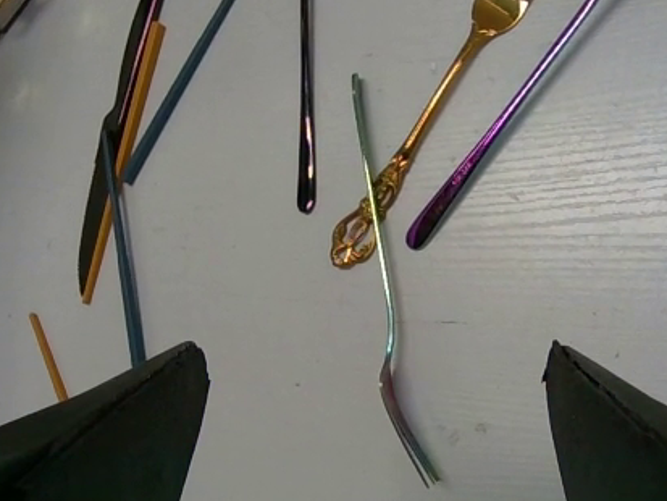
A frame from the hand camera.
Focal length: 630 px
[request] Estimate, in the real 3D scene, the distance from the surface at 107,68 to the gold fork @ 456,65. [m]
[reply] 0.26 m
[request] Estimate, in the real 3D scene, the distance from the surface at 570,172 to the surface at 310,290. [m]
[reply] 0.15 m
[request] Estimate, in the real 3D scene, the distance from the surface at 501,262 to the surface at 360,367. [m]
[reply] 0.09 m
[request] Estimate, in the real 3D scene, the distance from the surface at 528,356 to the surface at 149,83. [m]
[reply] 0.30 m
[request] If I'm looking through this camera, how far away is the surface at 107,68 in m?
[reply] 0.45 m
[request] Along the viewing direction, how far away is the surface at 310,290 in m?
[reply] 0.35 m
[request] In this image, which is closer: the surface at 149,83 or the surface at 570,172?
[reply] the surface at 570,172
